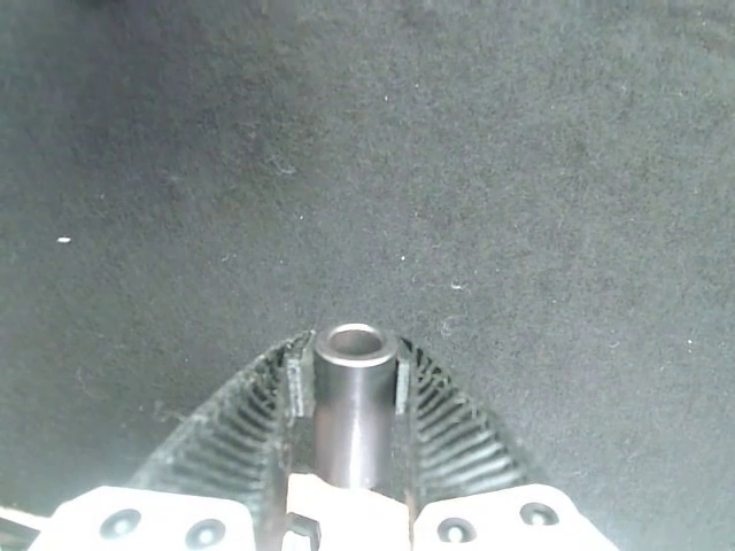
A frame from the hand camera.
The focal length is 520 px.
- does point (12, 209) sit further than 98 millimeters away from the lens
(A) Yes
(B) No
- A
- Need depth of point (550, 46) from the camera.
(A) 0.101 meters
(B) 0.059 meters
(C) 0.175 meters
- C
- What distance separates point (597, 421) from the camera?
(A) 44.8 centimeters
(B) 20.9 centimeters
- B
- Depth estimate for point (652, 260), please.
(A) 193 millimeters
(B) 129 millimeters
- A
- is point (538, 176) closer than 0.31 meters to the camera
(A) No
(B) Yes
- B
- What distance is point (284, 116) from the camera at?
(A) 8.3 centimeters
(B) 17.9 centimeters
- B
